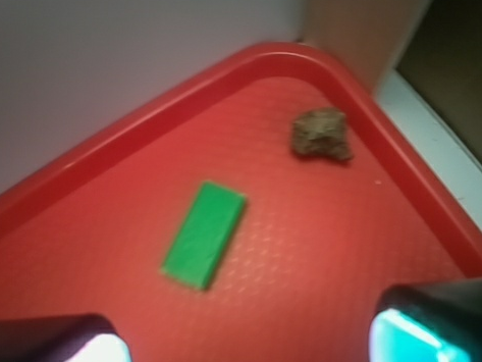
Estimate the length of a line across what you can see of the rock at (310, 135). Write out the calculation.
Physical span ≈ 3.4 cm
Endpoints: (290, 135), (346, 135)
Span in pixels = 346 - 290 = 56 px
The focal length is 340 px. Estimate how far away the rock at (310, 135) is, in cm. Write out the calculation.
Depth = focal length · physical span / span in pixels = 340 · 3.4 / 56 = 20.6 cm
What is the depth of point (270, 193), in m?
0.217
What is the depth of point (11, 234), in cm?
21.9
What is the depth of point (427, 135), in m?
0.226
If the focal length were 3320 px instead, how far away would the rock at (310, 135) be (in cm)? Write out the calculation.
Depth = focal length · physical span / span in pixels = 3320 · 3.4 / 56 = 201.6 cm
